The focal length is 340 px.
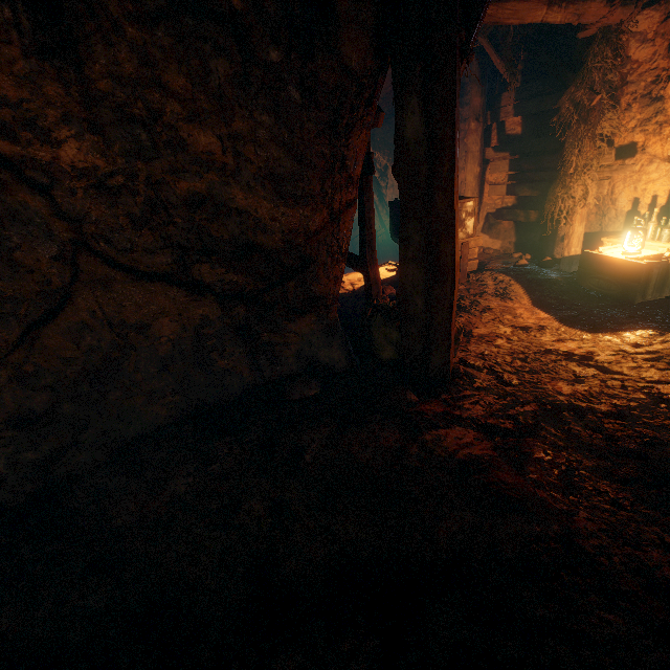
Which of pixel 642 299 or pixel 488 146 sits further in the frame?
pixel 488 146

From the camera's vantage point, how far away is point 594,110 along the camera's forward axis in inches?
210

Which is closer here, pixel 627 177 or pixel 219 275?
pixel 219 275

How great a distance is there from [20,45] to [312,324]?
298 centimetres

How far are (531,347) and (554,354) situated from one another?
0.31 meters

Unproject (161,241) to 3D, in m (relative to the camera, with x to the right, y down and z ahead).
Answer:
(-1.49, -0.80, 2.88)

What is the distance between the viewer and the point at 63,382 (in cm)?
277

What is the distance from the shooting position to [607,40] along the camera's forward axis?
4984mm

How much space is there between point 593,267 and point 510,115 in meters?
3.91

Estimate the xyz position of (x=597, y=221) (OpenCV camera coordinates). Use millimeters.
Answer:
(5177, -2242, 6613)

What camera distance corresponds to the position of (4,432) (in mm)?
2561

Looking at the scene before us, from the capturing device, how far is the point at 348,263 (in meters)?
5.45

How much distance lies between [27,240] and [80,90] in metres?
1.13

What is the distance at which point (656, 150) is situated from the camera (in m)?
5.18

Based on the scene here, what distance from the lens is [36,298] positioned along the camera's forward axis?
8.65 feet

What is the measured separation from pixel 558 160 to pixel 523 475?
21.2ft

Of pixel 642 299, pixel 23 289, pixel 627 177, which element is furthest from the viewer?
pixel 627 177

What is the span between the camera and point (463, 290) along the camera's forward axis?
6168 millimetres

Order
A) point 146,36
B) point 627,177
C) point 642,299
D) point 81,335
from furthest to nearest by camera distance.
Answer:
point 627,177
point 642,299
point 81,335
point 146,36

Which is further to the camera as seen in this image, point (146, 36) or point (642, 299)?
point (642, 299)

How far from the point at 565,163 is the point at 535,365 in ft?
14.2

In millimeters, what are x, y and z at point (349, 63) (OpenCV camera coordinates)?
(116, -2235, 2756)

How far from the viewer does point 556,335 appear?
14.5ft
